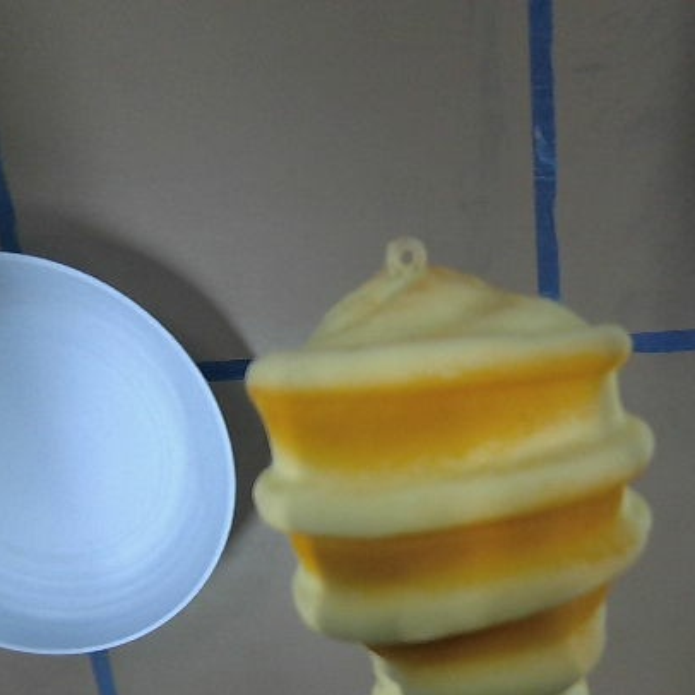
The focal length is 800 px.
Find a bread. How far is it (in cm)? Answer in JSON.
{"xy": [452, 514], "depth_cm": 9.9}
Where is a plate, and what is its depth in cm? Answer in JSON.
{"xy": [31, 454], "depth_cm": 39.3}
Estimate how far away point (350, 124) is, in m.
0.34
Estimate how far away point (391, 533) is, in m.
0.10
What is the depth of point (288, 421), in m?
0.10
